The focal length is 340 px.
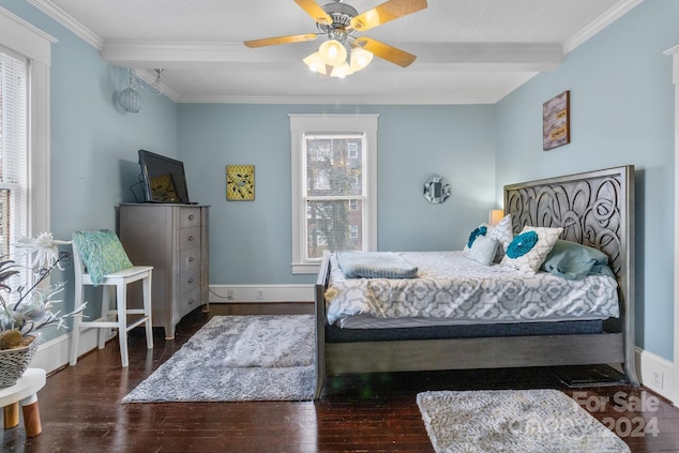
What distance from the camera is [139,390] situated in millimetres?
2237

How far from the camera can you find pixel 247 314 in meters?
3.90

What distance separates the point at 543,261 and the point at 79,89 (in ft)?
12.4

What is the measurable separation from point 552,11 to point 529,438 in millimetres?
2781

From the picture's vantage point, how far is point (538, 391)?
2.18 m

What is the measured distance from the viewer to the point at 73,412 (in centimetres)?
201

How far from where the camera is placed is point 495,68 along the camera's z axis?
3.08 metres

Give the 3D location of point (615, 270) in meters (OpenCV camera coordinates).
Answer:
(1.89, 0.30, 2.36)

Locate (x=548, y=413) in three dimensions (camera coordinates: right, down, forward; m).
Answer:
(1.18, 1.05, 1.93)

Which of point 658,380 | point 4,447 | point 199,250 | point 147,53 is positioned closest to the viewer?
point 4,447

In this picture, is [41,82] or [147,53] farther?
[147,53]

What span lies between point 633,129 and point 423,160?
225 cm

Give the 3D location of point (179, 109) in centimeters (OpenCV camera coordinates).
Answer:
(-200, -146, 430)

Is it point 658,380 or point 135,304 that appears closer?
point 658,380

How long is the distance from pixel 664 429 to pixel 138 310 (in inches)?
145

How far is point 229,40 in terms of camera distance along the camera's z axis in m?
2.90

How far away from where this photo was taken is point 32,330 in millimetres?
1823

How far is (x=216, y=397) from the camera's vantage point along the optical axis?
2159 mm

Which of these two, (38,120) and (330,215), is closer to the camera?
(38,120)

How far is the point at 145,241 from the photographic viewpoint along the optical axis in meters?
3.21

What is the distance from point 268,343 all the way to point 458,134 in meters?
3.37

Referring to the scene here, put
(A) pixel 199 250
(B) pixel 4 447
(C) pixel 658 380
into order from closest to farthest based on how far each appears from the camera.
(B) pixel 4 447, (C) pixel 658 380, (A) pixel 199 250

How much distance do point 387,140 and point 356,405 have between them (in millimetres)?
3182
